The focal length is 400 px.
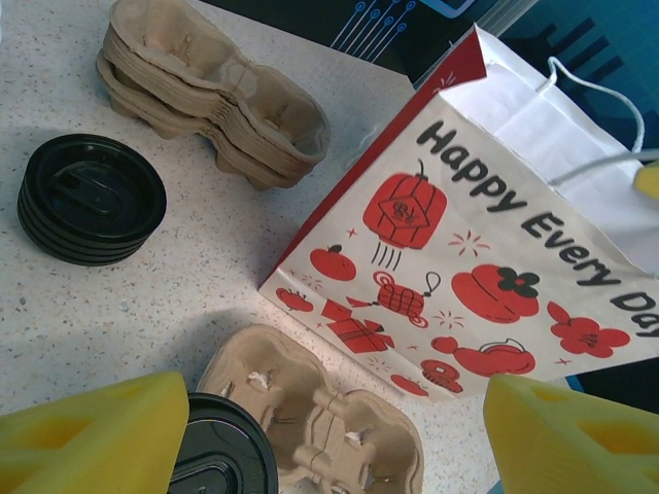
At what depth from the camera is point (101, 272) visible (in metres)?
0.311

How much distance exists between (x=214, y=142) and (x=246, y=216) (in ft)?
0.268

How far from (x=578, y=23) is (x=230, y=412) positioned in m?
0.824

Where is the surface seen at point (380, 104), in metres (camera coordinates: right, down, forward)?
(0.093, -0.258, 0.727)

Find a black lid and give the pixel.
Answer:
[218,454]

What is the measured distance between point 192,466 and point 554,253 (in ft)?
0.702

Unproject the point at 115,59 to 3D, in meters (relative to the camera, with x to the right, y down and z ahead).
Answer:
(-0.170, -0.149, 0.316)

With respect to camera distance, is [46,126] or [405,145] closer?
[405,145]

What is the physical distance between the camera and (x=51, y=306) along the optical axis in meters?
0.280

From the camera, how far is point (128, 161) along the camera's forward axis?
0.310m

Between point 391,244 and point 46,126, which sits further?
point 46,126

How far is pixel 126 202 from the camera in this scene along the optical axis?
311 mm

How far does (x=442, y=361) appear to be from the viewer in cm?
34.0

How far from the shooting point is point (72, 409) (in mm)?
71

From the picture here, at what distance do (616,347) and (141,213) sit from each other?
1.123ft

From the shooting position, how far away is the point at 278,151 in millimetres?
369

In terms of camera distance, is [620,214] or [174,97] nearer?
[620,214]

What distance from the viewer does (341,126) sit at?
0.615m
